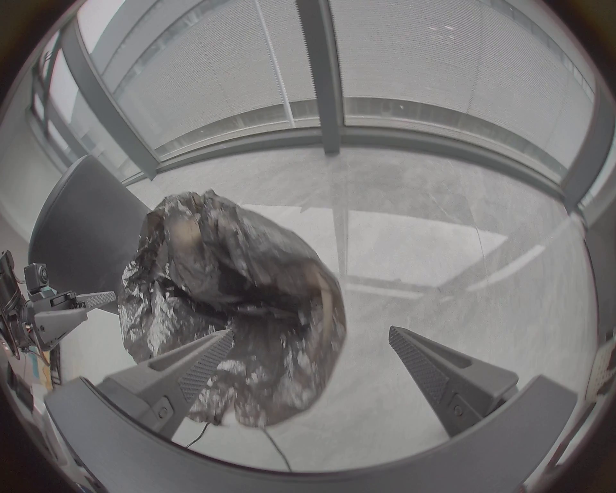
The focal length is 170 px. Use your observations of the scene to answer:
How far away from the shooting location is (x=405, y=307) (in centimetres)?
32.6

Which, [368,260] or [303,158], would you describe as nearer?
[368,260]

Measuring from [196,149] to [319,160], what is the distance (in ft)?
2.961

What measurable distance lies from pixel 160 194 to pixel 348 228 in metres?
1.181

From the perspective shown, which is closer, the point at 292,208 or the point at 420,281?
the point at 420,281

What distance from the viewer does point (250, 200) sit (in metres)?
0.582

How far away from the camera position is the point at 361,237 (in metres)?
0.424

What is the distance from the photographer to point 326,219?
1.552 ft

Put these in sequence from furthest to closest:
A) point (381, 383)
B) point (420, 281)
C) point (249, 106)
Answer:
point (249, 106), point (420, 281), point (381, 383)

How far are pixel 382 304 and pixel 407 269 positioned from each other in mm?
106

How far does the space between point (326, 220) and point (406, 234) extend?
0.735ft

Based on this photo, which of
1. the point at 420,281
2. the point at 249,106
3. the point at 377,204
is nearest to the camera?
the point at 420,281

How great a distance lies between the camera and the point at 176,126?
0.724 metres

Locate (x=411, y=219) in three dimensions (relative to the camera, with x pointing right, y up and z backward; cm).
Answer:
(29.2, 7.5, -41.8)

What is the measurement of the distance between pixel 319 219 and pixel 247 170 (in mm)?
455

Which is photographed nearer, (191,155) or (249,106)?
(249,106)

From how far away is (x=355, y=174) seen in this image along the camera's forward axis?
538 millimetres

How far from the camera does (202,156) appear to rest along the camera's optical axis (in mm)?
860

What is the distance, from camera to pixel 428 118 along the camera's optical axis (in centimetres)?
48.5

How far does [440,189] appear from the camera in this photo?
444 mm

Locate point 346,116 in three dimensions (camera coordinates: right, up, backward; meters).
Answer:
(0.171, 0.559, -0.596)

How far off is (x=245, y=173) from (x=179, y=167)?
0.764m

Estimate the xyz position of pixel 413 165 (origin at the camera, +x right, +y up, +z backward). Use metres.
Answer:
(0.390, 0.295, -0.513)
